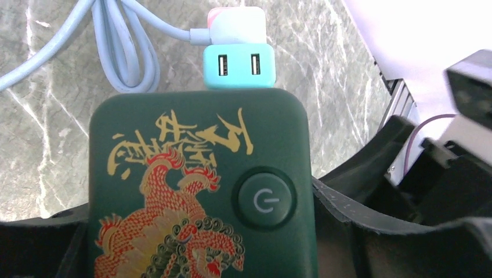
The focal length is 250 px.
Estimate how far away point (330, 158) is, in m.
0.41
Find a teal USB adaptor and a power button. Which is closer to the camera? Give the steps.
Teal USB adaptor: at (239, 66), depth ~ 11.8 cm
Power button: at (265, 200), depth ~ 6.7 cm
Depths: 6.7 < 11.8
Closer: power button
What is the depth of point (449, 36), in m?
0.40
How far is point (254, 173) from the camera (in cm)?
6.9
